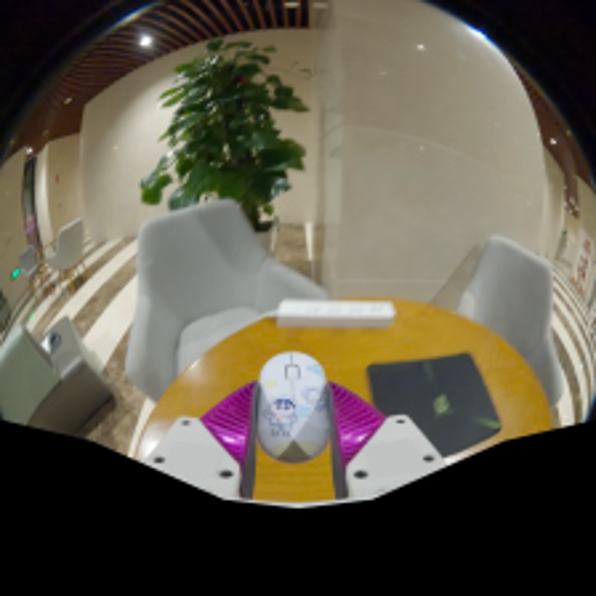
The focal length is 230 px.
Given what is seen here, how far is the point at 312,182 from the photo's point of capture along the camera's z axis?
305.0 centimetres

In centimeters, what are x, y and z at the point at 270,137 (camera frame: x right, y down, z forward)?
(-14.7, -83.1, 99.4)

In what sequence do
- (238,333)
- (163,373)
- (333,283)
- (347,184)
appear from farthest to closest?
(333,283) → (347,184) → (163,373) → (238,333)

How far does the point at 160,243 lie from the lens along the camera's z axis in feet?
2.657

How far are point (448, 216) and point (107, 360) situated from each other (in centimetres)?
225.0

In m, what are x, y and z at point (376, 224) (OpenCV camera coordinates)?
(0.296, -0.275, 0.821)

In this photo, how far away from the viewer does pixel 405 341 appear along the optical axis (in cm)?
42.2

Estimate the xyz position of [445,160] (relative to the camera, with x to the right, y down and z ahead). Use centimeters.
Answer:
(57.8, -53.4, 65.1)

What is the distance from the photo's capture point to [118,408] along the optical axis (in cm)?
94.4

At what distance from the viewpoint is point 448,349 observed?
39.5cm

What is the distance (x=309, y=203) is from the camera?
127.81 inches

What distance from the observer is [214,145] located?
992 mm

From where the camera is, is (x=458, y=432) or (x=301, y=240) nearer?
(x=458, y=432)

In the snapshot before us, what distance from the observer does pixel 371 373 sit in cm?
36.3

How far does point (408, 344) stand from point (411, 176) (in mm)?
645

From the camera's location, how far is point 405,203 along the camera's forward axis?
2.525ft

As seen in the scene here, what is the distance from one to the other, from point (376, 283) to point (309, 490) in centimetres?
88.0

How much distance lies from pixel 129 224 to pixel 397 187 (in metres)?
4.411

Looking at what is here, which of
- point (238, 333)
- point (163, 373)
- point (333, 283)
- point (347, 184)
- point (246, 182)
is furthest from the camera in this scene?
point (246, 182)

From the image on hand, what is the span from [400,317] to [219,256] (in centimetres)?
77.7

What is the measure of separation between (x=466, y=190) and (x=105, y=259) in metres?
4.378

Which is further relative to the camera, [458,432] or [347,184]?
[347,184]

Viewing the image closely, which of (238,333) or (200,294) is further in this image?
(200,294)
